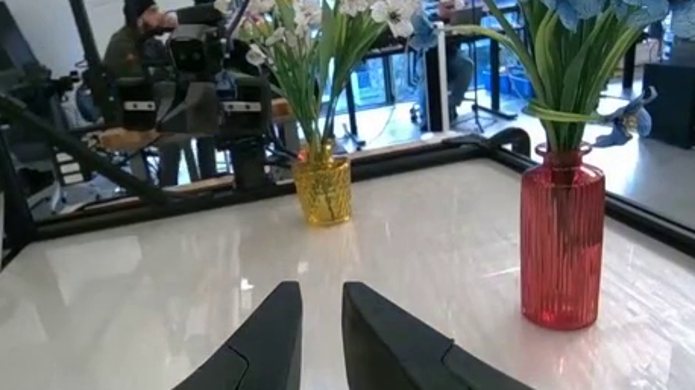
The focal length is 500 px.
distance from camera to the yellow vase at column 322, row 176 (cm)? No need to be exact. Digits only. 55
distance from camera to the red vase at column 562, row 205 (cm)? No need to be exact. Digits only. 32
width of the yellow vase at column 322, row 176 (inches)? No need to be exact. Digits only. 2
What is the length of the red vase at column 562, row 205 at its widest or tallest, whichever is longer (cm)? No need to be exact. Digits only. 12
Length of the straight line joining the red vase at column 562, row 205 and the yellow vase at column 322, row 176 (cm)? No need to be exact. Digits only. 27
